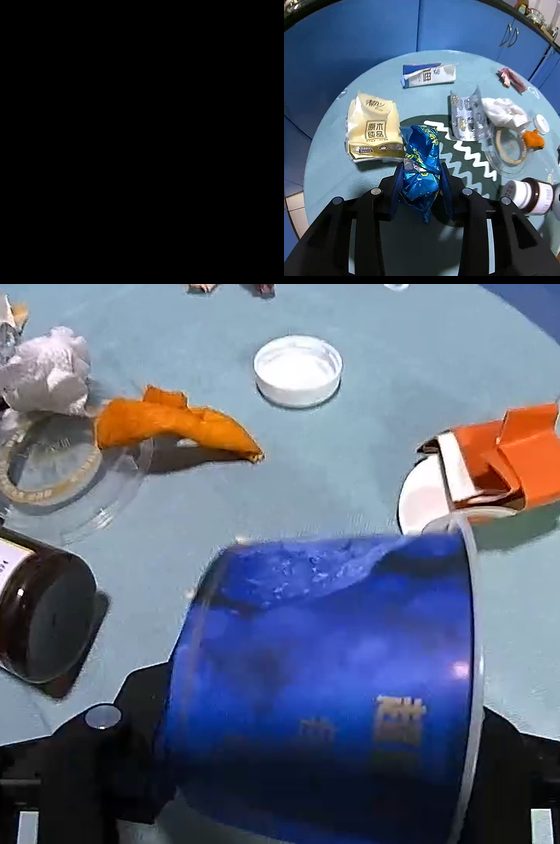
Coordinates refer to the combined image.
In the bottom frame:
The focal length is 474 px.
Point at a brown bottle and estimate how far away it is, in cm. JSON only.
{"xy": [8, 591], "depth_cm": 11.7}
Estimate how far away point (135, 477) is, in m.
0.193
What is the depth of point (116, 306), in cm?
27.0
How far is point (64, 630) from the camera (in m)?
0.136
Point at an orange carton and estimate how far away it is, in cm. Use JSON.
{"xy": [515, 453], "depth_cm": 15.5}
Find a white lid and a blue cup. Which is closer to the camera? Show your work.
White lid: at (296, 370), depth: about 21.4 cm
Blue cup: at (331, 614), depth: about 7.9 cm
Depths: 7.9 < 21.4
Closer: blue cup
